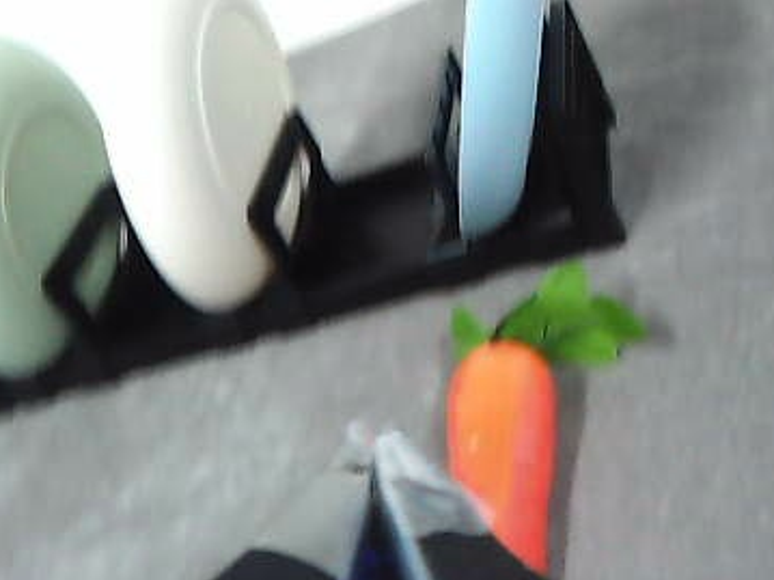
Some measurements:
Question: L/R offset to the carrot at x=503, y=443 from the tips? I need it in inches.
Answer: Just about 1.8 in to the right.

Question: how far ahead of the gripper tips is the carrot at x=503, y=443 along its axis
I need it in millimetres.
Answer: About 186 mm along the axis.

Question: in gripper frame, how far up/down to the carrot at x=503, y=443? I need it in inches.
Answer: Move 4.4 in down.

